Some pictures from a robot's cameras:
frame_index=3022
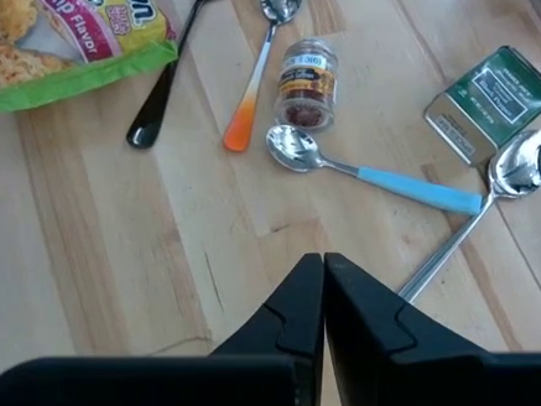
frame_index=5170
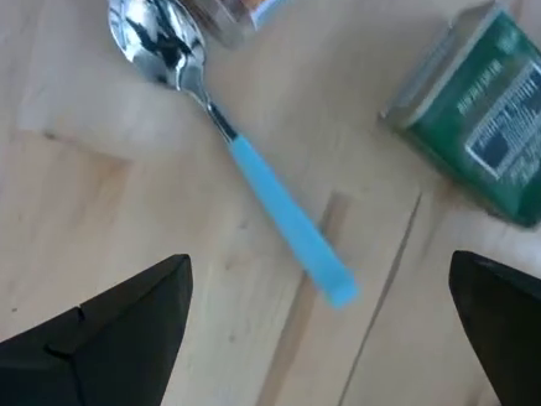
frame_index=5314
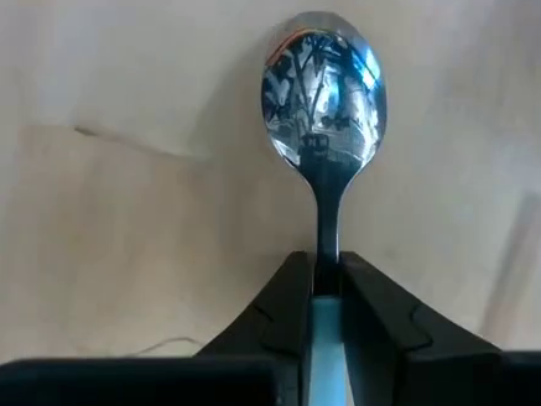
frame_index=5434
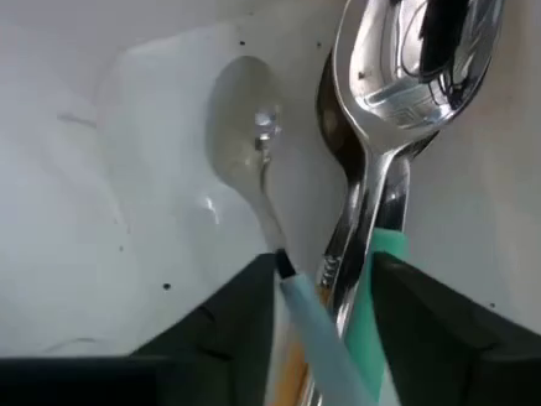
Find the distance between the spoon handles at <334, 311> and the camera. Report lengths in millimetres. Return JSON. {"answer_mm": 110}
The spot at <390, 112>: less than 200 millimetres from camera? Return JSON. {"answer": true}
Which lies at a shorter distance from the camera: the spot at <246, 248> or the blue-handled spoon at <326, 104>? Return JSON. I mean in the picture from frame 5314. {"answer": "blue-handled spoon at <326, 104>"}
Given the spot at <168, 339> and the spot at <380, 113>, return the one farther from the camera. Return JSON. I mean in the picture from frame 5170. {"answer": "spot at <380, 113>"}
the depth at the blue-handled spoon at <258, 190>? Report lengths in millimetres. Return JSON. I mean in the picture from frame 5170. {"answer_mm": 174}
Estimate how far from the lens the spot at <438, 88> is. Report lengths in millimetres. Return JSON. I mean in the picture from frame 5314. {"answer_mm": 104}
